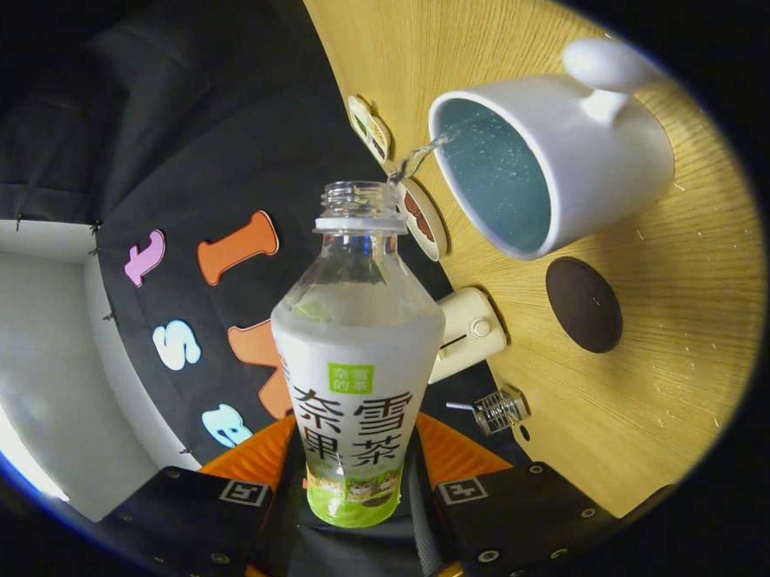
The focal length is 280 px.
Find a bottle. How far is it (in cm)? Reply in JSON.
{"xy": [358, 318], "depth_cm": 7.9}
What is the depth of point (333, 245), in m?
0.089
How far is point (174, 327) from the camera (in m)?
0.891
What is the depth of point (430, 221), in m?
0.491
